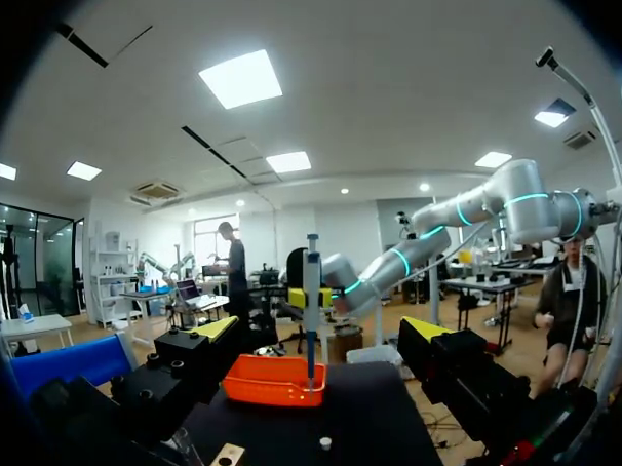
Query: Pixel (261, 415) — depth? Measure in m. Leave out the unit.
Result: 0.39
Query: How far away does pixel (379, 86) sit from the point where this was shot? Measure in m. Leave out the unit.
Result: 1.67
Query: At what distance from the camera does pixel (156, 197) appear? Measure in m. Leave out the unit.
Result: 3.67
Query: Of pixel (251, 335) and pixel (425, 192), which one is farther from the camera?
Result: pixel (425, 192)
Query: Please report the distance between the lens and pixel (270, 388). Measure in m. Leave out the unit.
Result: 0.43
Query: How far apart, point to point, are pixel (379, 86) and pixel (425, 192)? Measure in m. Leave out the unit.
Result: 3.89
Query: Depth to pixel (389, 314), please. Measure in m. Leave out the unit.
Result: 3.63
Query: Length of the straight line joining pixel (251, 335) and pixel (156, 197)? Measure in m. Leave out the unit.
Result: 3.73
